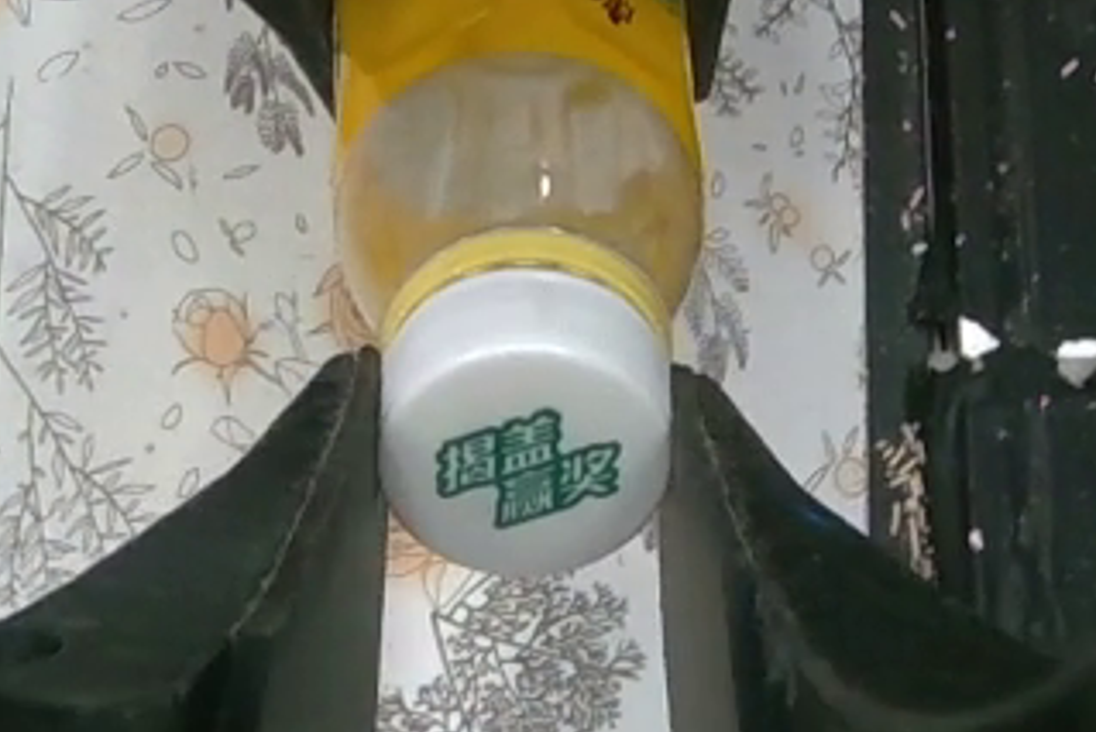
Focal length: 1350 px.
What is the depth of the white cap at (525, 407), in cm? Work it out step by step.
Physical span: about 3.2 cm
Edges: (525, 269), (525, 575)
Span in the image = 575 - 269 = 306 px
Depth = focal length * physical span / span in the image = 1350 * 3.2 / 306 = 14.1 cm
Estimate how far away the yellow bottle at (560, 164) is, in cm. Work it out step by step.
Physical span: about 4.5 cm
Edges: (338, 164), (699, 164)
Span in the image = 699 - 338 = 361 px
Depth = focal length * physical span / span in the image = 1350 * 4.5 / 361 = 16.8 cm
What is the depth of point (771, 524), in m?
0.099
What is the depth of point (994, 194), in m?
0.337
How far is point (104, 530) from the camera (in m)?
0.299
